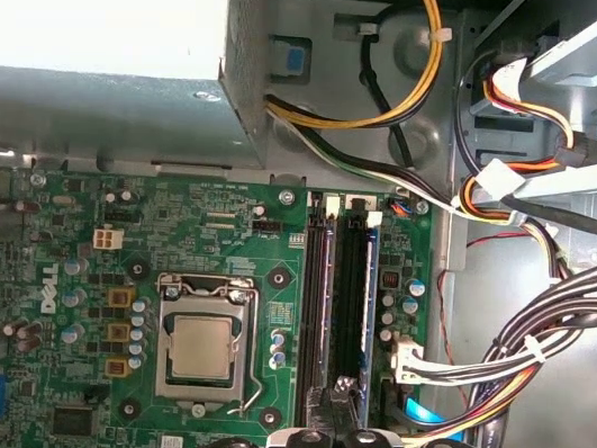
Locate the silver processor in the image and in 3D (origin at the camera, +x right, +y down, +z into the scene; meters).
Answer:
[200,350], at (-0.051, 0.066, 0.232)

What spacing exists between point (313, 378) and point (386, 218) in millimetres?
93

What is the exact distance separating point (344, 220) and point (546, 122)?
5.12 inches

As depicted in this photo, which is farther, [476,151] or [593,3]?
[476,151]

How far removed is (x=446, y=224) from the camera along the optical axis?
0.823 feet

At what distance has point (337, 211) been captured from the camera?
0.746 ft

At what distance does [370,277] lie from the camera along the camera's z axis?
0.216 metres

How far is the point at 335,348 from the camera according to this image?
0.231m

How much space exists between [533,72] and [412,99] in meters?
0.049

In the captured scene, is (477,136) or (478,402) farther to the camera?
(477,136)

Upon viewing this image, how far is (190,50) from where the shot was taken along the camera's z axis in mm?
97

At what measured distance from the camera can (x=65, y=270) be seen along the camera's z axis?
230 millimetres

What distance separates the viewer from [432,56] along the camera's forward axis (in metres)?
0.182

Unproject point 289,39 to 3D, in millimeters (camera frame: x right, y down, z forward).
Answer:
(-5, -104, 253)

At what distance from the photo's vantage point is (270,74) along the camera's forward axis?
0.241 m

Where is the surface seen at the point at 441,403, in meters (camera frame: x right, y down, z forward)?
(0.082, 0.102, 0.251)

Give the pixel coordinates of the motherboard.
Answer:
(79, 295)

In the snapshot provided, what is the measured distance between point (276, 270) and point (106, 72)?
0.156m

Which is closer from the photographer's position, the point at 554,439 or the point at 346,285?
the point at 346,285
